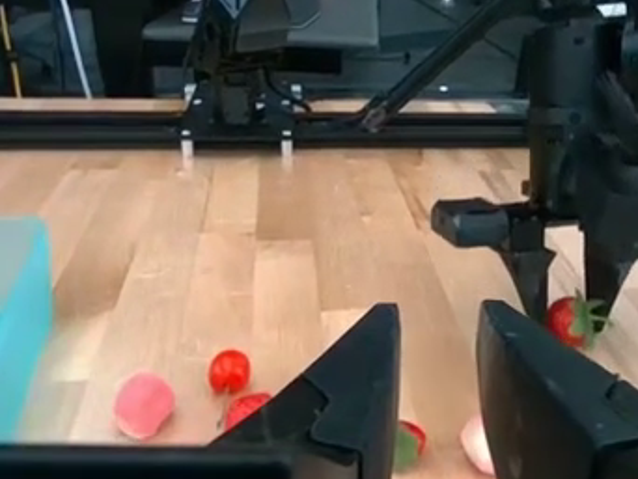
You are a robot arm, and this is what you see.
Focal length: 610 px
Input: Poking the pale pink fruit at pixel x=146, y=399 so it moves toward the image's vertical centre line: right or left side? Format: JSON
Output: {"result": "left"}
Input: Which half of the picture (left or right) would you mask so that the pale pink fruit at pixel x=146, y=399 disappears? Format: JSON
Output: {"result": "left"}
